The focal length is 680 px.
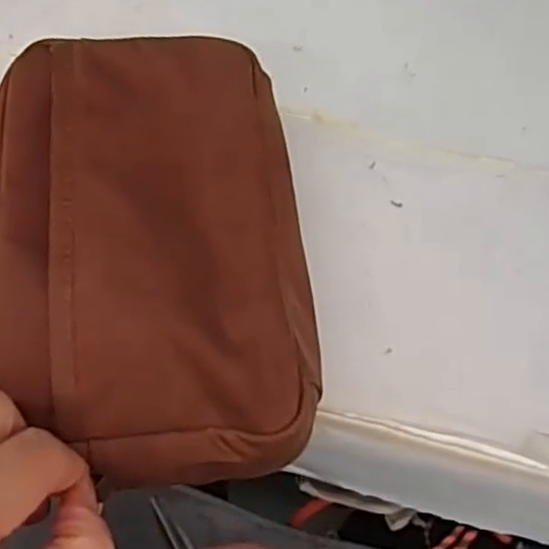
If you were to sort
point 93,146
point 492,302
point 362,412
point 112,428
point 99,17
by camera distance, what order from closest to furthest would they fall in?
point 112,428 < point 93,146 < point 362,412 < point 492,302 < point 99,17

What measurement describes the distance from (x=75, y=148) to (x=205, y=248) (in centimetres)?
6.9

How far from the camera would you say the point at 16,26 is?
375 millimetres

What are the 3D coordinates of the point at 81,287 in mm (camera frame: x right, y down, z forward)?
(-72, 5, 250)

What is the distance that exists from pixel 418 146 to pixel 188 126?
0.143m

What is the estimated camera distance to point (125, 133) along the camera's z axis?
28.3cm

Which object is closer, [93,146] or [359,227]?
[93,146]

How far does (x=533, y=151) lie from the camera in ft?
1.250

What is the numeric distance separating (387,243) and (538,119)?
128mm

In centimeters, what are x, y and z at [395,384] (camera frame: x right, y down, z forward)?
(5.2, 4.7, 31.8)

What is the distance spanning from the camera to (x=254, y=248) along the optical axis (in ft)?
0.896

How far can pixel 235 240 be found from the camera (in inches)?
10.74

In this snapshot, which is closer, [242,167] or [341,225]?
[242,167]

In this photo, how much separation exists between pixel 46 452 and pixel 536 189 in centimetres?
27.7

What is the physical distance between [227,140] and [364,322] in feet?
0.350

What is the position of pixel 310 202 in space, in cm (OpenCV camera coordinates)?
(1.8, -3.7, 34.6)

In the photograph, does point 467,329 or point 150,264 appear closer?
point 150,264

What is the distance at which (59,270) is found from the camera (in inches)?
9.87

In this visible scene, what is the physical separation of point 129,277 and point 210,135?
76mm

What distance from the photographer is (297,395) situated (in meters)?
0.253

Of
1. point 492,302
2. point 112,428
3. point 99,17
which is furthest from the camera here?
point 99,17

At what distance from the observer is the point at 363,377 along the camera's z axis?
31.6cm

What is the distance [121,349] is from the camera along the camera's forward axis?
0.247 m
